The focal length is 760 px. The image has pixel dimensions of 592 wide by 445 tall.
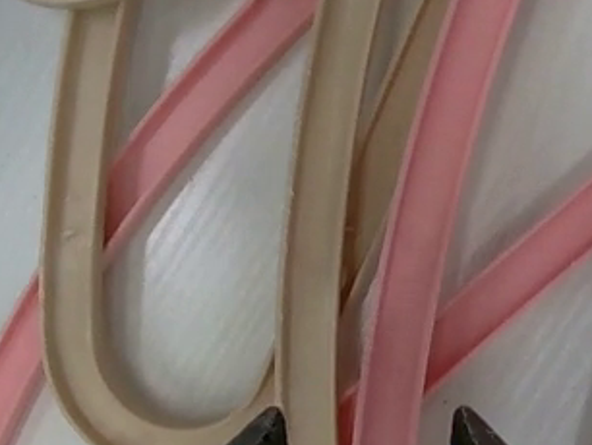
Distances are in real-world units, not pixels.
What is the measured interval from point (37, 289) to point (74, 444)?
0.047 metres

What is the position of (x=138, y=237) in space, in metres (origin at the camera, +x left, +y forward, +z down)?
(0.045, 0.229, 0.005)

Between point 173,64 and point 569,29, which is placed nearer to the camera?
point 569,29

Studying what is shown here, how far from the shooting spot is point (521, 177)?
0.199m

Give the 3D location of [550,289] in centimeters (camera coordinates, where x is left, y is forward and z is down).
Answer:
(-6.4, 18.5, 1.7)

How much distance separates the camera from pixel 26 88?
9.50 inches

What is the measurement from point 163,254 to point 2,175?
2.23 inches

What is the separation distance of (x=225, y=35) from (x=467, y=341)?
10.7cm

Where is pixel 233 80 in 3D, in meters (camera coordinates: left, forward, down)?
(0.017, 0.221, -0.039)

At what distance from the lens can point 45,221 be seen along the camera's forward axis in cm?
22.0

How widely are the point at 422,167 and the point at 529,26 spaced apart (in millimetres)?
52

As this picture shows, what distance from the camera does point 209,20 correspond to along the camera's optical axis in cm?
22.7

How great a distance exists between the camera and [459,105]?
18.5cm

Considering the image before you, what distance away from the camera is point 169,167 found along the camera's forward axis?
8.80 inches

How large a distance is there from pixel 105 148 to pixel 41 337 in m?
0.056

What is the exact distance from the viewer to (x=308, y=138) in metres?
0.199

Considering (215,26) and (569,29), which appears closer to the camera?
(569,29)

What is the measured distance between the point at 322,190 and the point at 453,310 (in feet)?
0.150

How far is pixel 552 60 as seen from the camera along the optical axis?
0.199 meters

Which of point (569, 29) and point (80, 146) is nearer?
point (569, 29)

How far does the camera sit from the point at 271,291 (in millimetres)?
215
